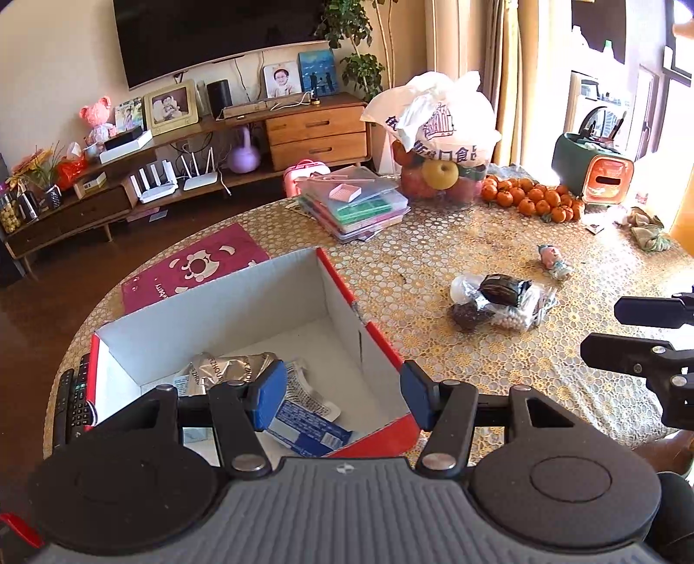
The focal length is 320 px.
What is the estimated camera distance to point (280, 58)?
1.470m

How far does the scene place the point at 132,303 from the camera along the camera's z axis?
443 mm

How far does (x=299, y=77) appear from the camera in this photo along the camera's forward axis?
5.079 ft

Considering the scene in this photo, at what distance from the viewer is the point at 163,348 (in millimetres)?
332

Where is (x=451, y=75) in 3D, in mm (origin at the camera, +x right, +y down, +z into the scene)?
(557, -1104, 1353)

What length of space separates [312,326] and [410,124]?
1.051ft

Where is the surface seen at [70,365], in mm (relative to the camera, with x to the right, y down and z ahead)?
(-440, 122, 373)

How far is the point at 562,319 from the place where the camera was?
0.377 meters

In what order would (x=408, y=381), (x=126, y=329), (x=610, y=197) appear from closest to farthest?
(x=408, y=381) < (x=126, y=329) < (x=610, y=197)

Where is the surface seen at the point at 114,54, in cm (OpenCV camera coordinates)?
(-129.6, -132.2, 111.1)

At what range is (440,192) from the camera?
0.583 meters

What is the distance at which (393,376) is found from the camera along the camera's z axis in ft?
0.829

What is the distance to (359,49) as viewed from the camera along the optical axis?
1.382m

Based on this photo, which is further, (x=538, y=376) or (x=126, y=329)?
(x=538, y=376)

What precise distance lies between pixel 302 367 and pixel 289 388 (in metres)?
0.028

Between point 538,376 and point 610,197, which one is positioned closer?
point 538,376

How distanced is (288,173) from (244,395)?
4.985 feet

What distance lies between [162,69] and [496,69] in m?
1.731

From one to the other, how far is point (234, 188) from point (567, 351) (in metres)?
1.795

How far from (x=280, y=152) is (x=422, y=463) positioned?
5.453 ft

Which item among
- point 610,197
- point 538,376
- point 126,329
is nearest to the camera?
point 126,329

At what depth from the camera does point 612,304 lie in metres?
0.383

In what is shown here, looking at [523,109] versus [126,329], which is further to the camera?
[523,109]
